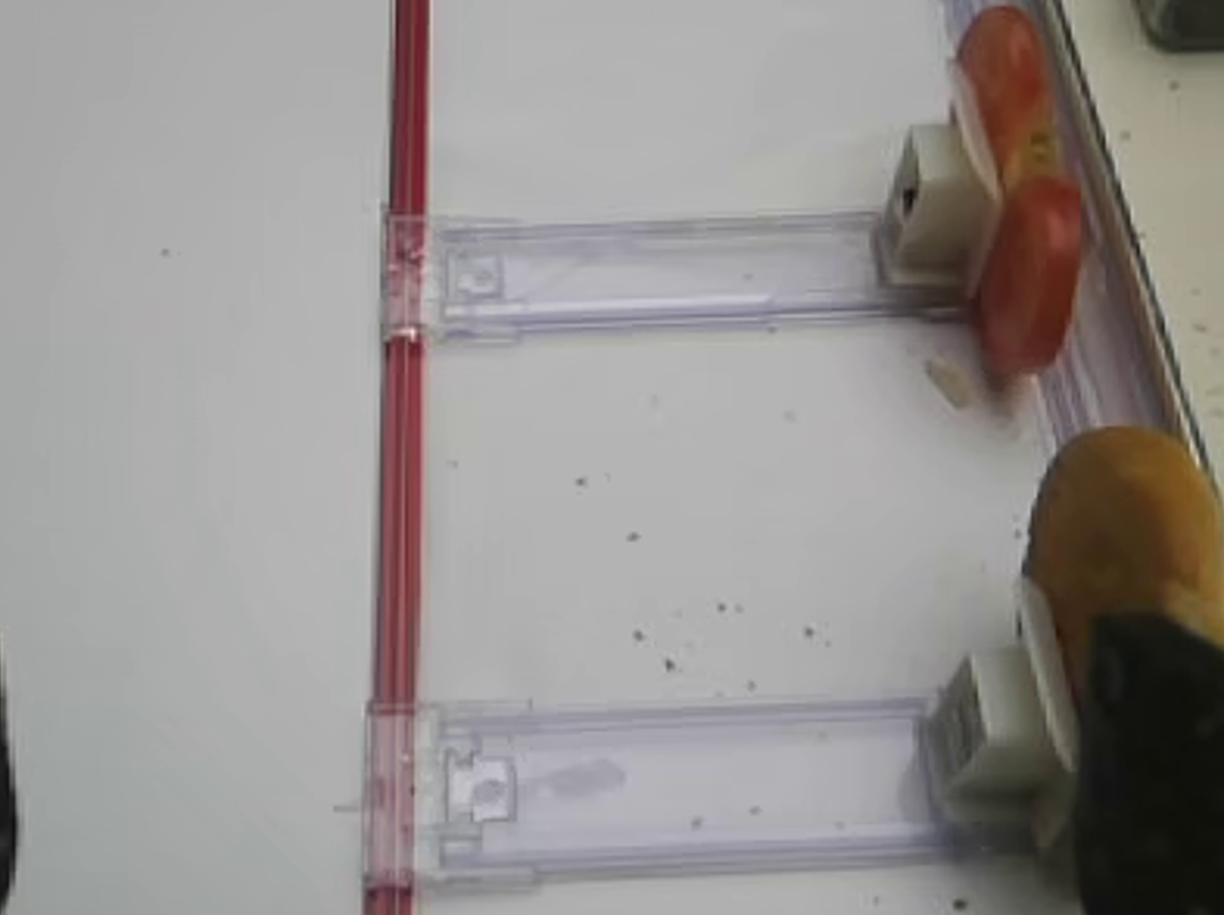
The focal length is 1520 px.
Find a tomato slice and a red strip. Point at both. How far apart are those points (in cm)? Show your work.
Tomato slice: at (1026, 290), depth ≈ 34.6 cm
Red strip: at (397, 620), depth ≈ 35.4 cm
Offset across the image ≈ 16.2 cm
Depth offset = 35.4 - 34.6 = 0.8 cm
Total distance = √(offset across the image² + depth offset²) = √(16.2² + 0.8²) = 16.2 cm
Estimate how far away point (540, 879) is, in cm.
32.1
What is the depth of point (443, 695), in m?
0.344
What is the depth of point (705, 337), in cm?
39.6
